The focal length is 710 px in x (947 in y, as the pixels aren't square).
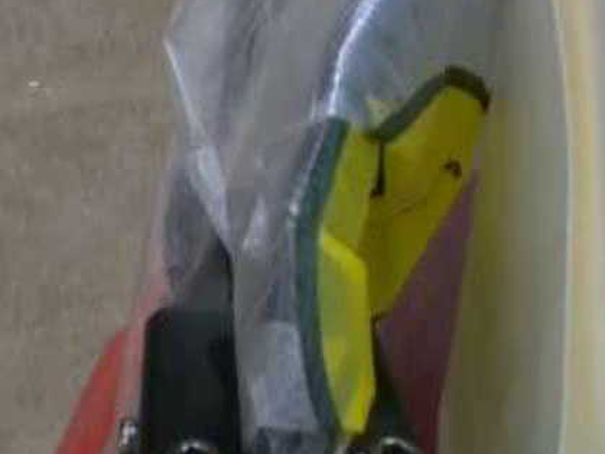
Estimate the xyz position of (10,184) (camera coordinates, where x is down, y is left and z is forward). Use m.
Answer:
(-0.027, 0.242, 0.566)

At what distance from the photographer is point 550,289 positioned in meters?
0.127

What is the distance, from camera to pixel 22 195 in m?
0.563

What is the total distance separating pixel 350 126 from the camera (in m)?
0.116

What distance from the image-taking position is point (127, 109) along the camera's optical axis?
0.651 meters

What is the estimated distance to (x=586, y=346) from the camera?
124 mm

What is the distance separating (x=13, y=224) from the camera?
1.798ft

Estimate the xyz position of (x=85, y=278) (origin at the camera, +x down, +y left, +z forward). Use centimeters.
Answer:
(3.1, 17.3, 54.9)

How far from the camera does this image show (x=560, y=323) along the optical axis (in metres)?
0.125

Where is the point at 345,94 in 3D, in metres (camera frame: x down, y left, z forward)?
(-0.015, -0.006, 0.116)

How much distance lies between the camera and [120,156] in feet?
2.037

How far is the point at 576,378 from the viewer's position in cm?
12.4

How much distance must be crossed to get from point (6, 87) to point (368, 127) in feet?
1.878

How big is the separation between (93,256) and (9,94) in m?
0.150
